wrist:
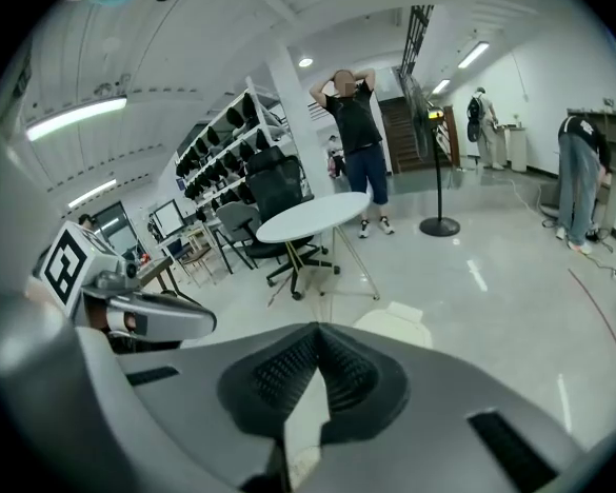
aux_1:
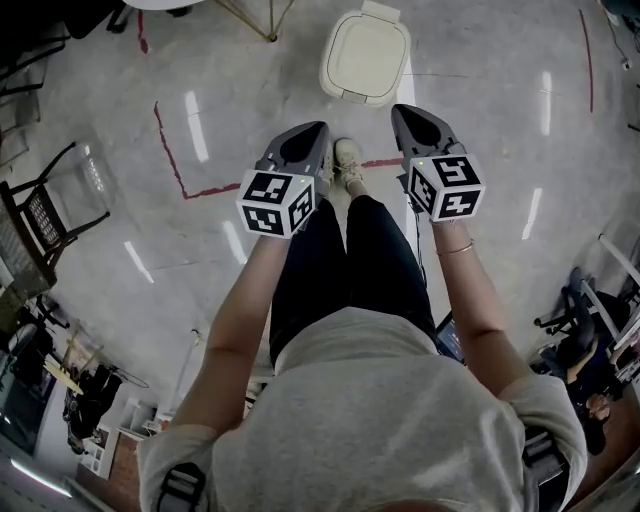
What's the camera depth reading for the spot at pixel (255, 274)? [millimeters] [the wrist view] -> I'd estimate 1744 millimetres.
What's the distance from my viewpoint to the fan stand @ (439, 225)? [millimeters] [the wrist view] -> Maybe 1261 millimetres.
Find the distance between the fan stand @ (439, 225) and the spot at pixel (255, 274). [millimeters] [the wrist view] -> Estimated: 2016 millimetres.
